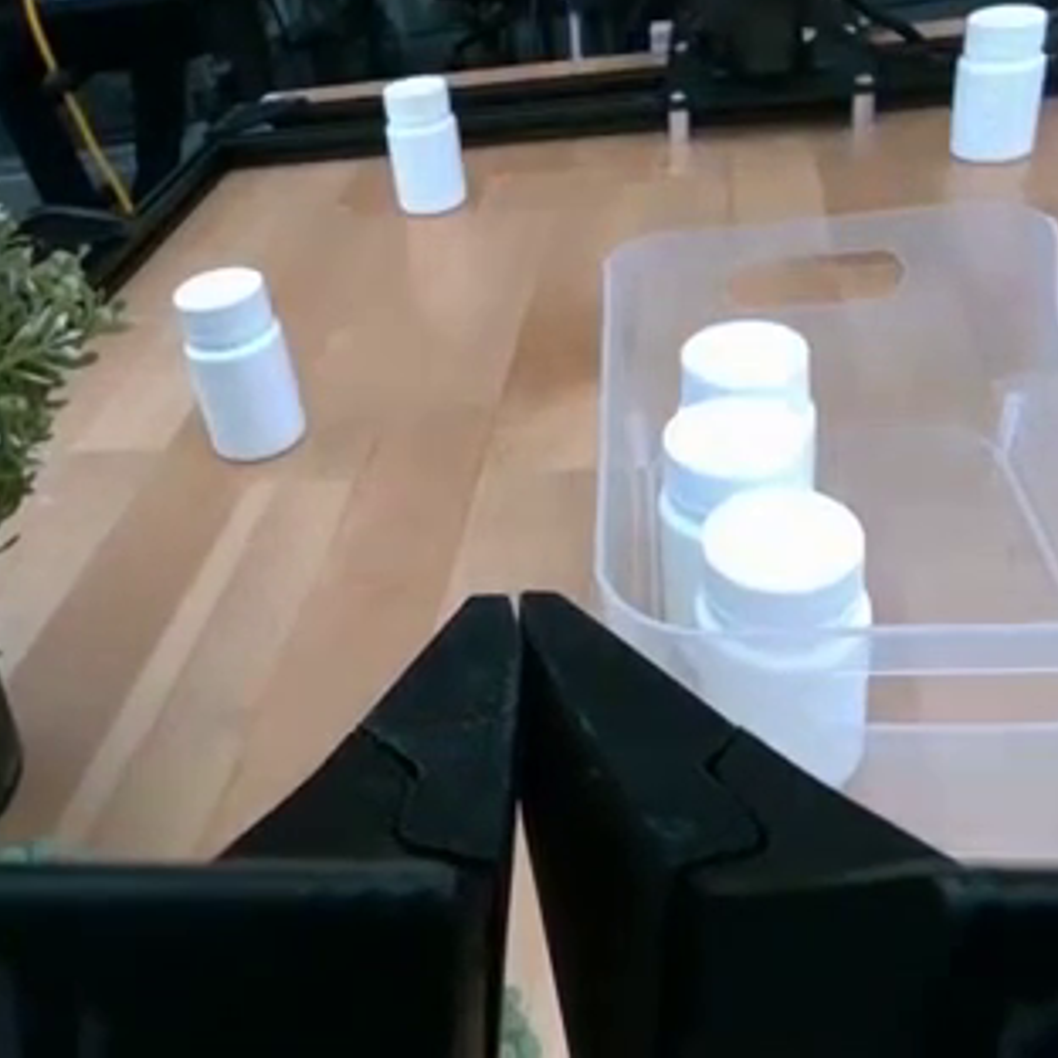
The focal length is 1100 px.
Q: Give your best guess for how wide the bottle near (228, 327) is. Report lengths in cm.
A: Close to 4.0 cm.
